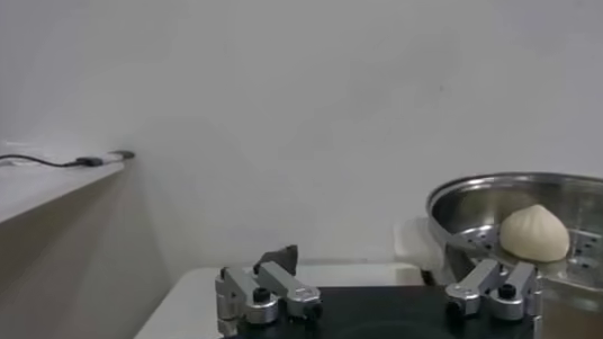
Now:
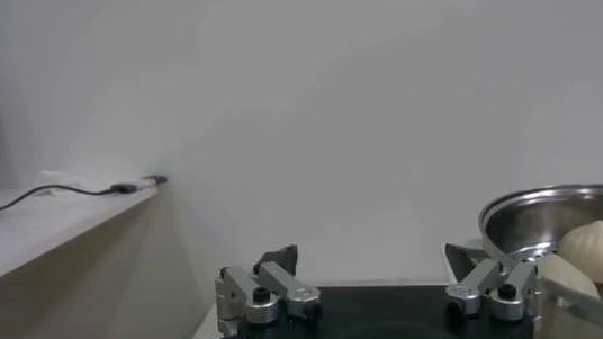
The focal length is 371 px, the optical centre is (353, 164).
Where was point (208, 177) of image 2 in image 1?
[176, 154]
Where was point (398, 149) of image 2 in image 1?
[362, 134]
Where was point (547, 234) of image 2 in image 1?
[489, 217]
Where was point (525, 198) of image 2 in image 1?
[471, 184]
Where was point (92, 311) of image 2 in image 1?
[54, 283]
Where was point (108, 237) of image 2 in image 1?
[72, 210]
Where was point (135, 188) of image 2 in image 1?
[101, 162]
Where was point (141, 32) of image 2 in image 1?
[110, 5]
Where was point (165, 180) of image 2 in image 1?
[133, 156]
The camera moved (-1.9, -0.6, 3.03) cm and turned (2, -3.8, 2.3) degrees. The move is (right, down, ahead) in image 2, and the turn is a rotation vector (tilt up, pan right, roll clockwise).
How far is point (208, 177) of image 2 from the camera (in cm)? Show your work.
Same point in image 1: (176, 154)
Lens distortion: small
Corrected for the turn = (176, 154) rotated by (-2, 3.8, -2.3) degrees = (205, 173)
Parallax in y = 173 - 177 = -4 px, too small to triangulate
Depth: about 64.4 cm
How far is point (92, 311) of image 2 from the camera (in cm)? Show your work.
Same point in image 1: (54, 283)
Lens distortion: small
Corrected for the turn = (54, 283) rotated by (-2, 3.8, -2.3) degrees = (94, 302)
Parallax in y = 302 - 311 = -9 px, too small to triangulate
Depth: about 70.3 cm
